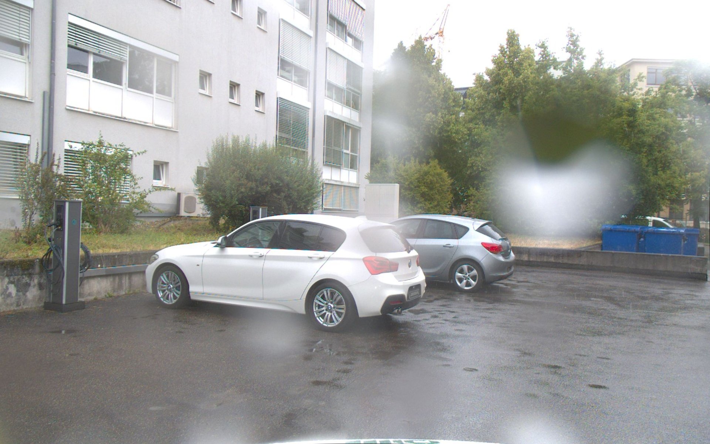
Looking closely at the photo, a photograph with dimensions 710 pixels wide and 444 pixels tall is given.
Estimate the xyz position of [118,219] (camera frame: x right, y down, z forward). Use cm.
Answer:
(-570, 3, 1407)

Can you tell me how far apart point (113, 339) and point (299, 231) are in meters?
2.64

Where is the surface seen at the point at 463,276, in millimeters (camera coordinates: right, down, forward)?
(2105, 1131, 12174)

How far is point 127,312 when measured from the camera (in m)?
8.37

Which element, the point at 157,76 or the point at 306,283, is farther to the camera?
the point at 157,76

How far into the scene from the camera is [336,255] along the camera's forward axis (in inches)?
304

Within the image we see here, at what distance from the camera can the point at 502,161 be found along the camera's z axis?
2654 cm

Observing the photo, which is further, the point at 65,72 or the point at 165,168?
the point at 165,168

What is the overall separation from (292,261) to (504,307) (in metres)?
4.04

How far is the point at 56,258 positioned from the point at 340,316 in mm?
4034

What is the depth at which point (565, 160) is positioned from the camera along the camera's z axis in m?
25.0

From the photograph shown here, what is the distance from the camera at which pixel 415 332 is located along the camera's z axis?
7.64m

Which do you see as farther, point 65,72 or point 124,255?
point 65,72

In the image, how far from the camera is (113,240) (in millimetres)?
12085

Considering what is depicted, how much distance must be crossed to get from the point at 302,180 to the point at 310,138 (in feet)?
36.7

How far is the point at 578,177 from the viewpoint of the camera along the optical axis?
2871 cm

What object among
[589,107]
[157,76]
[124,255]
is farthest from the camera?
[589,107]

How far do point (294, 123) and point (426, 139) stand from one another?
16824mm

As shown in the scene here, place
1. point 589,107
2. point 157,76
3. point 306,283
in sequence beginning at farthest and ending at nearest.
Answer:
point 589,107 → point 157,76 → point 306,283

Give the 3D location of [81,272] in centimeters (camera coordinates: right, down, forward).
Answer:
(-391, 73, 837)

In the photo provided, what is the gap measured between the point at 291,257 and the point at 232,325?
3.83 ft

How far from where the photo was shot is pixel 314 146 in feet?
90.0

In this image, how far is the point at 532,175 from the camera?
2466 centimetres
